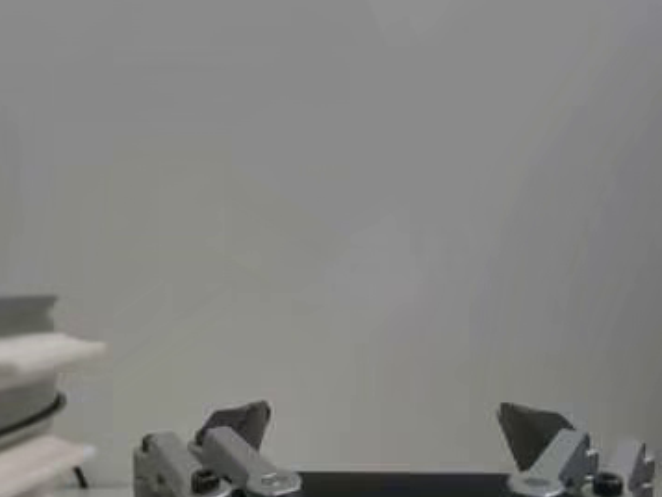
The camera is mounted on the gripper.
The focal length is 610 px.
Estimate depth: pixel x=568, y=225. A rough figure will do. About 63 centimeters
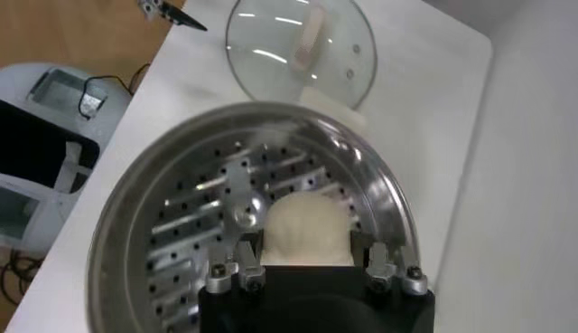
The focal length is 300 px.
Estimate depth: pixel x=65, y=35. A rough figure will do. About 118 centimeters
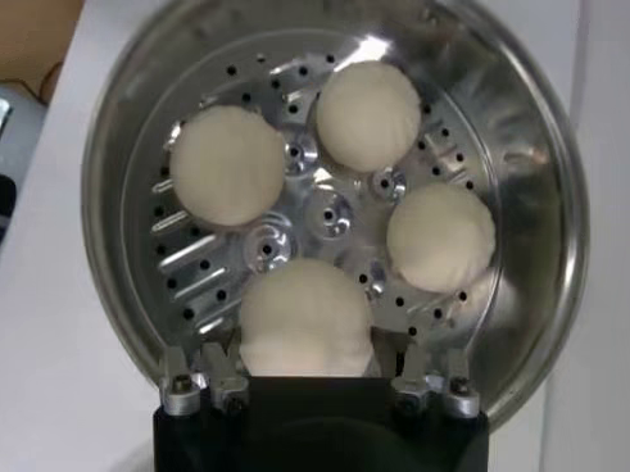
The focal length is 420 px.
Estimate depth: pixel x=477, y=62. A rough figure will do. About 30 centimeters
